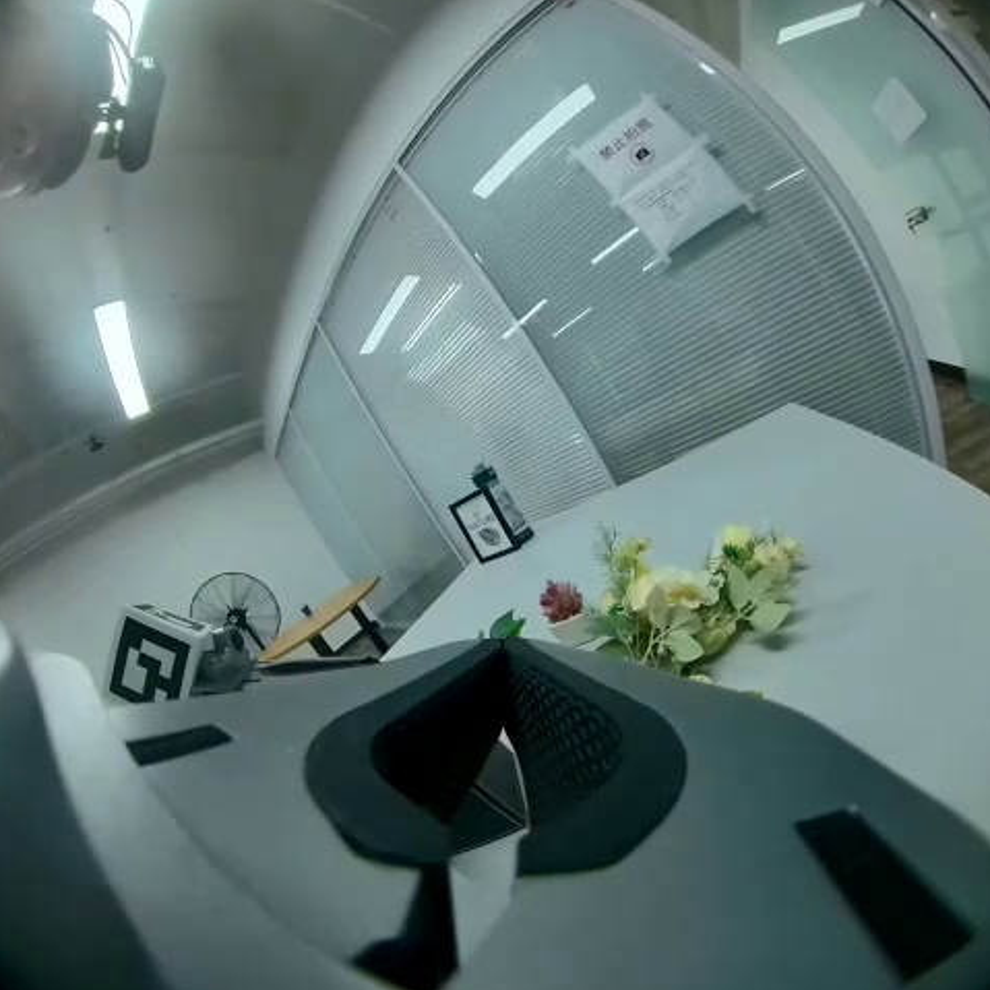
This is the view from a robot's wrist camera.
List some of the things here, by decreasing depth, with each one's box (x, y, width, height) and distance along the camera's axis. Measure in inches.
black electric fan: [190, 573, 91, 78], 81.0 in
small red potted plant: [539, 581, 52, 66], 14.2 in
yellow flower bouquet: [591, 525, 211, 153], 9.0 in

